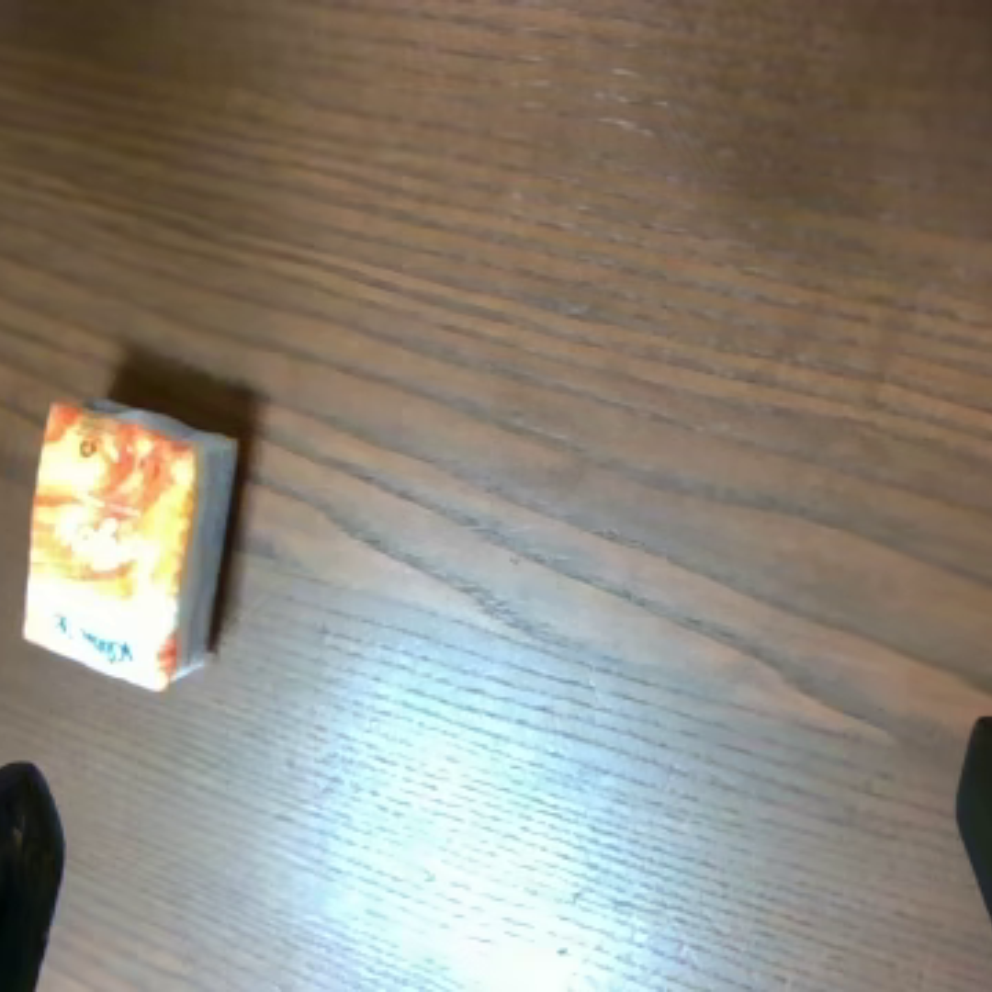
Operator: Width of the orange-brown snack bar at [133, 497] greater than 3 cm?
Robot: yes
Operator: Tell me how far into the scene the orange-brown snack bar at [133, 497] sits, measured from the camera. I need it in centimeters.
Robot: roughly 24.9 cm
